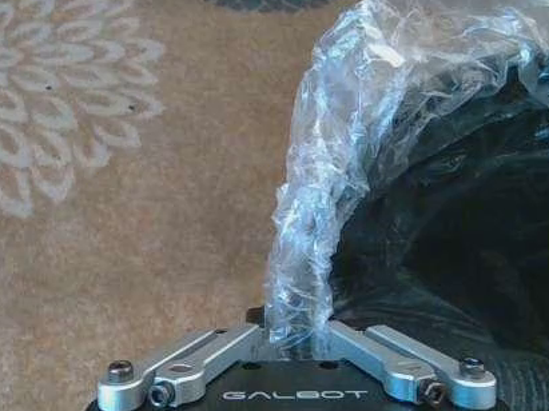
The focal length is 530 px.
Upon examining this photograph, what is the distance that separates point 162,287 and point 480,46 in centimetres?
38.4

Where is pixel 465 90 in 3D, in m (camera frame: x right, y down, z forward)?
(0.061, -0.037, 0.171)

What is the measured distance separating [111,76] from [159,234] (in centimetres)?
21.8

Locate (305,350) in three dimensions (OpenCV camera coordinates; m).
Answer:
(0.010, 0.047, 0.171)

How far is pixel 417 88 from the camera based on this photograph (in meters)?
0.161

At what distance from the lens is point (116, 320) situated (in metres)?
0.463

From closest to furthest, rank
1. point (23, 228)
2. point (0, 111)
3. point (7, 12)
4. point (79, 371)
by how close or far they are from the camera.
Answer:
point (79, 371)
point (23, 228)
point (0, 111)
point (7, 12)

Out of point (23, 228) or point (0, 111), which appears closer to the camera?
point (23, 228)

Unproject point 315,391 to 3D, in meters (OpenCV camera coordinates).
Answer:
(0.010, 0.047, 0.134)

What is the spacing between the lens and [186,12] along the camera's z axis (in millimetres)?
701

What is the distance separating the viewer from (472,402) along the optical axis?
12.8cm

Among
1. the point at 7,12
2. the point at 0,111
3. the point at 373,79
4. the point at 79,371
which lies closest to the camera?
the point at 373,79

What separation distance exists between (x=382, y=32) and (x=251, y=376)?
0.113 metres

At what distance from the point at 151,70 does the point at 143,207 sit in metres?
0.196

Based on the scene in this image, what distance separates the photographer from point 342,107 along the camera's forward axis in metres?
0.166

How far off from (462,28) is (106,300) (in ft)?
1.285

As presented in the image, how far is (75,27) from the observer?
25.10 inches

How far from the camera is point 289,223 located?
169 mm

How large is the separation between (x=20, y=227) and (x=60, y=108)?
0.152 metres

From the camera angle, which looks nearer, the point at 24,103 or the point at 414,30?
the point at 414,30

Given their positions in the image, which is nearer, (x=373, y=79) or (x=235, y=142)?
(x=373, y=79)

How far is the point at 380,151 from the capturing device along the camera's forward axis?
0.170 meters

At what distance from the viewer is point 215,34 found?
69.2 centimetres
